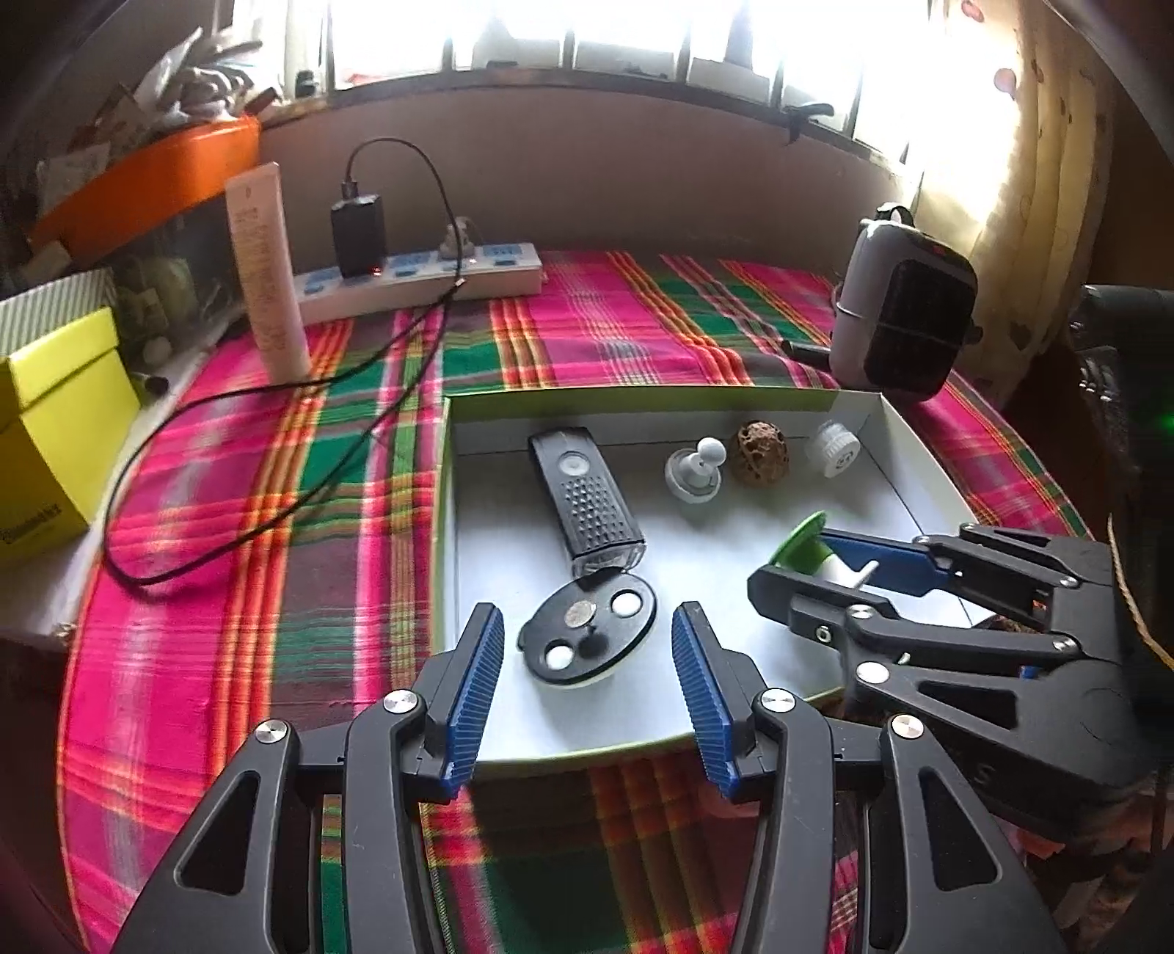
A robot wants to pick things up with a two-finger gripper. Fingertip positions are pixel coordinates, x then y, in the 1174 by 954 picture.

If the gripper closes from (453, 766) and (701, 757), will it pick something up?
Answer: Yes

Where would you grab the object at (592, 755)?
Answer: [[574, 729], [586, 808]]

